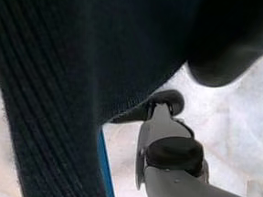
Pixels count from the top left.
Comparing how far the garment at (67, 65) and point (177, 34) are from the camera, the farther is point (177, 34).
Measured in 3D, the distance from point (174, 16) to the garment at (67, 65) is 4.8 cm.
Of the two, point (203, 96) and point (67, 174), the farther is point (203, 96).
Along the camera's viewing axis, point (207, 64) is 10.1 cm out.
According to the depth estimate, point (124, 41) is 9.0 cm from the camera.
